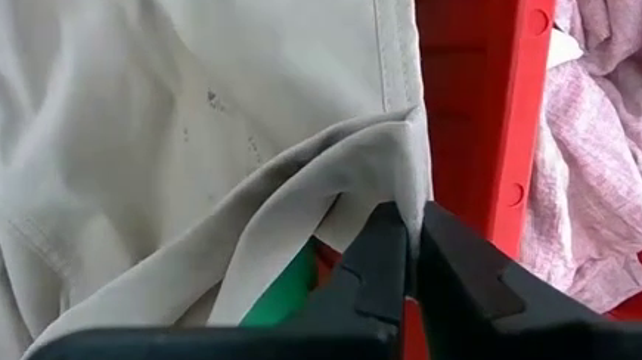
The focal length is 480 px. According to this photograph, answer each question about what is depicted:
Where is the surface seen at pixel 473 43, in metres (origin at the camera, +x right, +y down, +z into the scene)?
(0.066, -0.059, 0.200)

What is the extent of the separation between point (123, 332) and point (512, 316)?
0.044 m

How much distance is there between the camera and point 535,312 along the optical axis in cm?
5.9

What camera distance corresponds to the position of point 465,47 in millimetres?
207

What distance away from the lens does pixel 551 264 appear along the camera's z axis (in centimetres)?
36.4

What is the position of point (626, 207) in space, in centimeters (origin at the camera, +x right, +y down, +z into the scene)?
(24.3, 2.2, 36.5)

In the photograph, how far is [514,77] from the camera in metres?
0.172

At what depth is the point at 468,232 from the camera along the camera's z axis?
0.085 meters

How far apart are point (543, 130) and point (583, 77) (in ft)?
0.197

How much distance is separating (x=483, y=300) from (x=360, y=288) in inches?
0.65

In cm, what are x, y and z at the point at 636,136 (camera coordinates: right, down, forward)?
(26.9, -3.7, 38.5)

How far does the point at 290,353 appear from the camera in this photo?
36 millimetres

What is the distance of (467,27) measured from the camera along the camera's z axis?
20.6 cm

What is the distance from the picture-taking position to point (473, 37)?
20.0 centimetres

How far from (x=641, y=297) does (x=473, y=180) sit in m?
0.459

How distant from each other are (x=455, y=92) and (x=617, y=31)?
0.240m

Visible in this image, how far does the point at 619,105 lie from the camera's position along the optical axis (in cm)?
39.7
